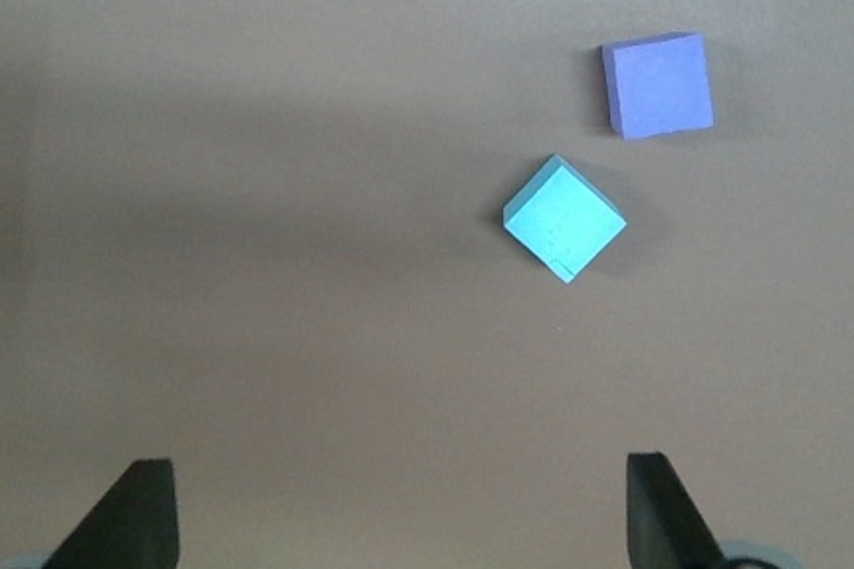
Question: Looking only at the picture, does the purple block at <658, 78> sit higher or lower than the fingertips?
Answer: Higher

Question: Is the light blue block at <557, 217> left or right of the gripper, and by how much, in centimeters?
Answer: Right 8.5 centimeters

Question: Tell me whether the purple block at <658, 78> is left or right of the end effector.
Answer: Right

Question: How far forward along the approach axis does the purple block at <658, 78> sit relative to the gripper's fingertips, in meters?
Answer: 0.347 meters

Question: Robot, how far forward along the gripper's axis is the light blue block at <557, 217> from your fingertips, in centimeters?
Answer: 36.2 centimeters

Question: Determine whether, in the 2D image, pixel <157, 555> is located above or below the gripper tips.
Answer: Below

